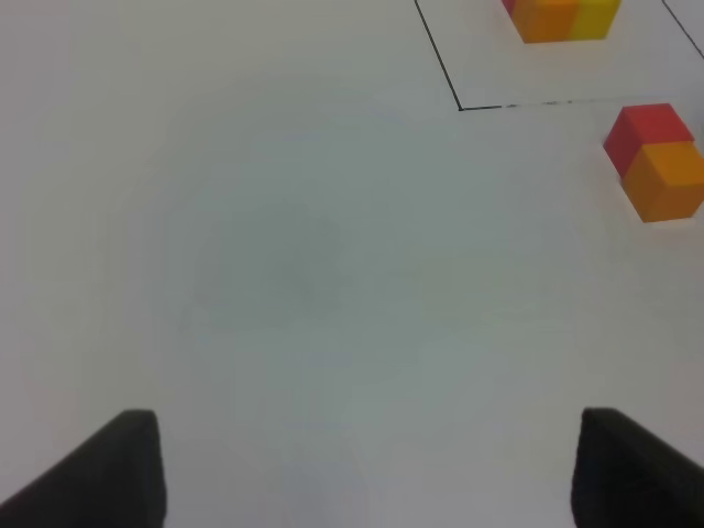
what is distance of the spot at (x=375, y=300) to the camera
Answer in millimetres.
427 mm
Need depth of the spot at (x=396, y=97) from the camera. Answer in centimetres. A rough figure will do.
55 cm
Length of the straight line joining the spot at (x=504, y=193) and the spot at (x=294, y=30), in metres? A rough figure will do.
0.25 m
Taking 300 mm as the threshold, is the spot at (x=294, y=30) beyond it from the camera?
Yes
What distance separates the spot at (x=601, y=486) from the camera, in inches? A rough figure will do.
4 in
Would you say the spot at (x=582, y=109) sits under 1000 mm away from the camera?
Yes
